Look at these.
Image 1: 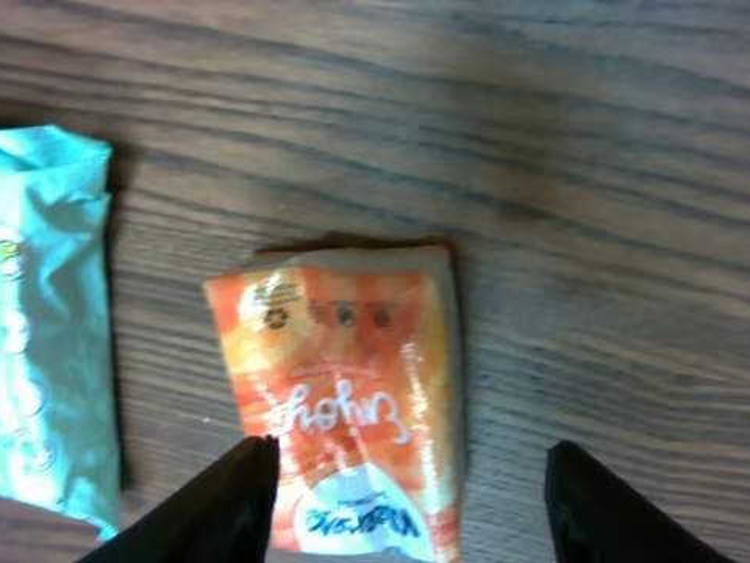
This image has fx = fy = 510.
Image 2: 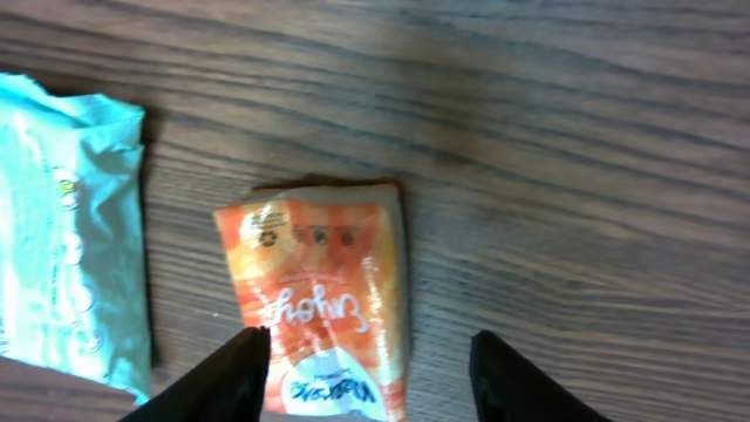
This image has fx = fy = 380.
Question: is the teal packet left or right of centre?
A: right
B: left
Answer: B

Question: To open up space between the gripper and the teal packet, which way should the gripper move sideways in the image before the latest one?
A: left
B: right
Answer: B

